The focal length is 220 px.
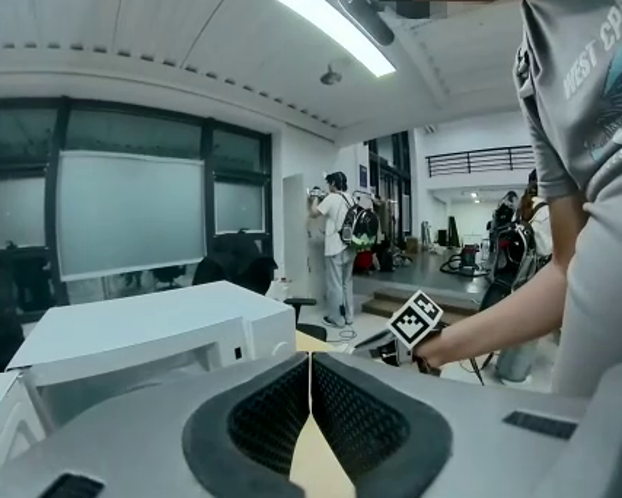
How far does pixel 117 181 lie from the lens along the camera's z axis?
168.1 centimetres

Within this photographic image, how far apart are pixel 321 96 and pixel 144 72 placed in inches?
73.65

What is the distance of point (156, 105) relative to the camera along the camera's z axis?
1.835 meters

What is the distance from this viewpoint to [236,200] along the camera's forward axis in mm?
2594

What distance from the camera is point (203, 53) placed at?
141.3 cm

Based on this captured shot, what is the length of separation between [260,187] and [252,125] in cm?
79.5

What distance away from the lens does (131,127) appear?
1.722m

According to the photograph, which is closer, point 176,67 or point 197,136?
point 176,67

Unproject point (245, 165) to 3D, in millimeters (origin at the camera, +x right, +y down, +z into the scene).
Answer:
(-831, -1066, 2632)

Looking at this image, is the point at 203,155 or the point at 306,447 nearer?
the point at 306,447

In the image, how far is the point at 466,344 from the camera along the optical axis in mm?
321

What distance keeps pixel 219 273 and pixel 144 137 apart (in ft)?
6.442

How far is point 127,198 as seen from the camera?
1.774 meters

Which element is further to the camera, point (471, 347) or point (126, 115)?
point (126, 115)

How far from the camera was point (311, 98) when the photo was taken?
2.316 meters

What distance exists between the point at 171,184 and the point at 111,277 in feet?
3.757

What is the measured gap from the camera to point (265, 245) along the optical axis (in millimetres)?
2893

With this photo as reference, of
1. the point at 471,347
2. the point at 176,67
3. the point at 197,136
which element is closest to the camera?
the point at 471,347

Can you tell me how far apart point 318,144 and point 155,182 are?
2157 millimetres

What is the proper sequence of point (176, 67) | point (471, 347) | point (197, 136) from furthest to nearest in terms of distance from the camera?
point (197, 136)
point (176, 67)
point (471, 347)

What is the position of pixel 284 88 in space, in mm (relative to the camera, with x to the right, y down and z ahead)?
(-283, -1760, 2078)

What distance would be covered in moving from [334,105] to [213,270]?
252.9 cm

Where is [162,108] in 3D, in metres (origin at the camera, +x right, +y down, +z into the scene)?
(-1.633, -1.549, 1.902)
